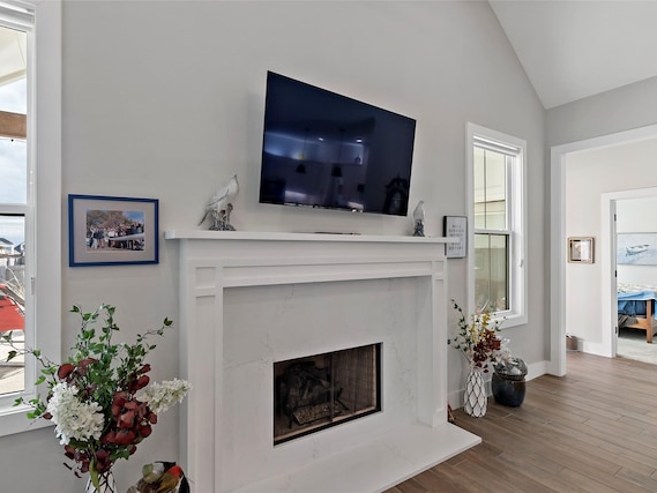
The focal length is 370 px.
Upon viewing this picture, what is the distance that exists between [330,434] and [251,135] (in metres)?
1.87

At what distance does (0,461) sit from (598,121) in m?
4.98

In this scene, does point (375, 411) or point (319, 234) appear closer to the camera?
point (319, 234)

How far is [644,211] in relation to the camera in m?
7.48

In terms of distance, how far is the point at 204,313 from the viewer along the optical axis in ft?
5.73

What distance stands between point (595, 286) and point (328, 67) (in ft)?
15.2

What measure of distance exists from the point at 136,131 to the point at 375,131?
142 cm

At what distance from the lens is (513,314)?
375 cm

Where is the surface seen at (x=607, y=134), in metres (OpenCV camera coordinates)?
(2.64, -1.06, 3.65)

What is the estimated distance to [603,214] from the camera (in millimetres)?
4961

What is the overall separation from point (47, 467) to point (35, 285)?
2.51 ft

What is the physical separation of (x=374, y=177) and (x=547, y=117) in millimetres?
2749

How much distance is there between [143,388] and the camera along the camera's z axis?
1.53m

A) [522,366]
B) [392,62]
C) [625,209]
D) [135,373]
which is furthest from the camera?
[625,209]

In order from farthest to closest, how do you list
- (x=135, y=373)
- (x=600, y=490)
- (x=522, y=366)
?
(x=522, y=366)
(x=600, y=490)
(x=135, y=373)

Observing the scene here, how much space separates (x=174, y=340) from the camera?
1797 mm

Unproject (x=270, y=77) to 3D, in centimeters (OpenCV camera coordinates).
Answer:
(-30, -87, 192)

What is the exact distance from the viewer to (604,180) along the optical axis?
196 inches

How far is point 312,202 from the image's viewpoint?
2.16 meters

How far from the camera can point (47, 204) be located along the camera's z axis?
1505 mm

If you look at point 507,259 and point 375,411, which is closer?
point 375,411

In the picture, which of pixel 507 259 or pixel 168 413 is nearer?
pixel 168 413

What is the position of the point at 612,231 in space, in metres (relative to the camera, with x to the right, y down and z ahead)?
(3.59, -0.19, 4.89)
